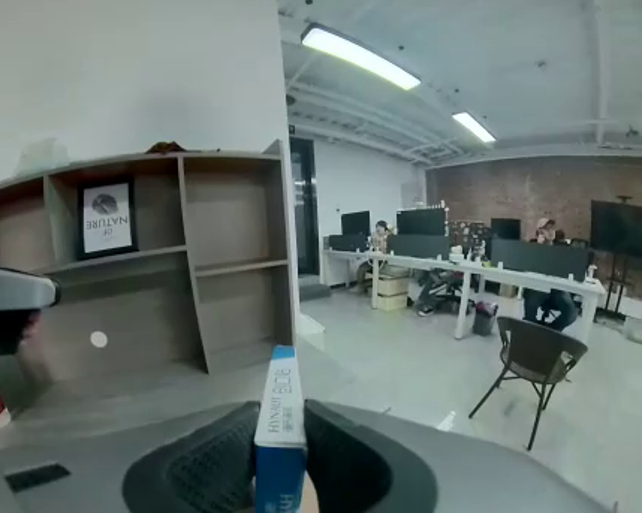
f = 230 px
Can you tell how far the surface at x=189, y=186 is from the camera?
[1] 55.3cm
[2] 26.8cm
[1] 55.3cm
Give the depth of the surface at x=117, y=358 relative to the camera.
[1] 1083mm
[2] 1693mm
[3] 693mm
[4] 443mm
[4] 443mm
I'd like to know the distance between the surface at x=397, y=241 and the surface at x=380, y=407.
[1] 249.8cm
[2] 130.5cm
[1] 249.8cm
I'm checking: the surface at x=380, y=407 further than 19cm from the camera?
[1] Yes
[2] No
[1] Yes
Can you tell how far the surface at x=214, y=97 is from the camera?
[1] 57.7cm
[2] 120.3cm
[1] 57.7cm
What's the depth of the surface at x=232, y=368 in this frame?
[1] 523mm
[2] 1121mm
[1] 523mm
